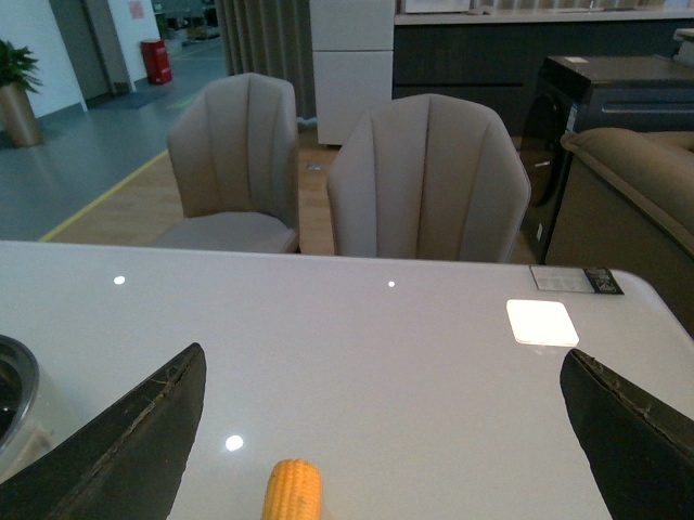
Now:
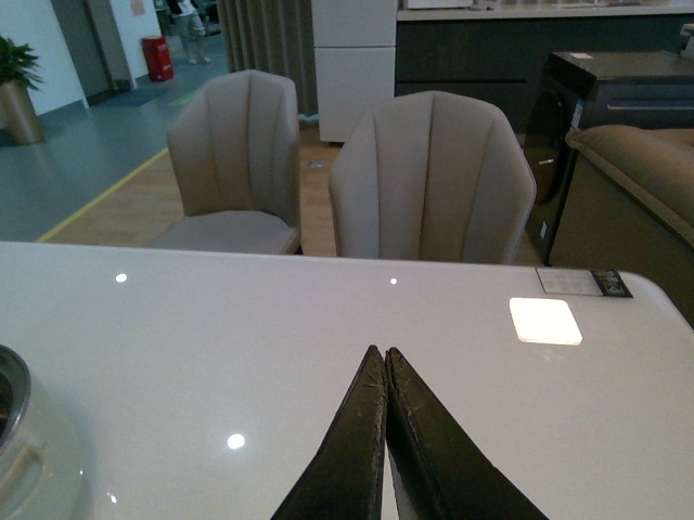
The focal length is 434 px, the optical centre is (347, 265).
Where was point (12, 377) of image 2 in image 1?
[21, 370]
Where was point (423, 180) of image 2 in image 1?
[420, 181]
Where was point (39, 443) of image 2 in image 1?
[47, 430]
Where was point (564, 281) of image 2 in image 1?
[557, 278]
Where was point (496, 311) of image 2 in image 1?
[492, 310]
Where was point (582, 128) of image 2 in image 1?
[577, 131]
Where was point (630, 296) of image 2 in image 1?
[621, 293]
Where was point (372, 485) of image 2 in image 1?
on the gripper
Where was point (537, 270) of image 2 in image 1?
[531, 268]
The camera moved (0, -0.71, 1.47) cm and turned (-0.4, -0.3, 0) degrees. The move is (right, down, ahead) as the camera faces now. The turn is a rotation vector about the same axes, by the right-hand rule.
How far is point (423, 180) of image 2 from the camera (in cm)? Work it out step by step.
In image 1: (420, 181)
Lens distortion: small
With the camera's turn undone = (420, 181) rotated by (0.4, 0.3, 0) degrees = (422, 178)
Shift in y = 178 - 180 = -2 px, too small to triangulate
Depth by eye ≈ 101.1 cm
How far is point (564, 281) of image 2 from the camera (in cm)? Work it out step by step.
In image 1: (557, 278)
Lens distortion: small
With the camera's turn undone = (557, 278) rotated by (0.4, 0.3, 0) degrees = (560, 275)
Shift in y = 275 - 281 = -6 px, too small to triangulate
Depth by eye ≈ 73.7 cm
